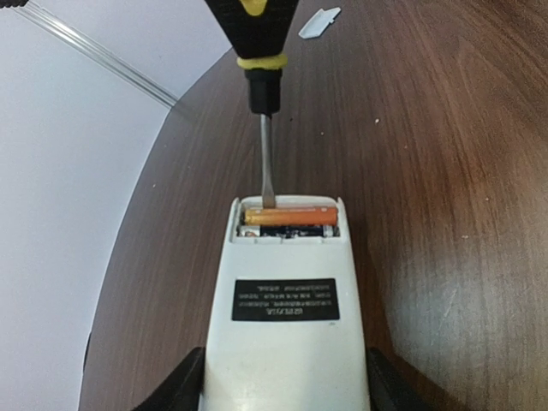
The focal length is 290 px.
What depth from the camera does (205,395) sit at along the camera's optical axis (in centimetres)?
7.3

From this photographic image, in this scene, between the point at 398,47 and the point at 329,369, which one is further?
the point at 398,47

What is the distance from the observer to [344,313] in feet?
0.30

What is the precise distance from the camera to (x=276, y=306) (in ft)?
0.31

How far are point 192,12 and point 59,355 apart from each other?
0.76 meters

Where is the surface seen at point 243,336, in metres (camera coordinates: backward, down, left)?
(-0.087, 0.040, 0.012)

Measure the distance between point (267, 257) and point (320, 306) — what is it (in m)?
0.03

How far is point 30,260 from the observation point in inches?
15.70

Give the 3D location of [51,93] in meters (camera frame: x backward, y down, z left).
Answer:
(-0.490, -0.283, 0.540)

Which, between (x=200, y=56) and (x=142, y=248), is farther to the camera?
(x=200, y=56)

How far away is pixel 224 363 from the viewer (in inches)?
3.18

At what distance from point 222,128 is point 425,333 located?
1.008 ft

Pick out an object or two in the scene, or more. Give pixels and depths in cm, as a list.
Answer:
- orange battery (291, 214): 13.0 cm
- white remote control (287, 342): 8.6 cm
- dark battery (287, 231): 12.5 cm

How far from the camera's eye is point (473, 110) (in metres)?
0.11

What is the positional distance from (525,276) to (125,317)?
0.38 metres

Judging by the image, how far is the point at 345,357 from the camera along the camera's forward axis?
8.1 cm

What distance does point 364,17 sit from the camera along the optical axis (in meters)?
0.22

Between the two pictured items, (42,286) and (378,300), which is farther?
(42,286)
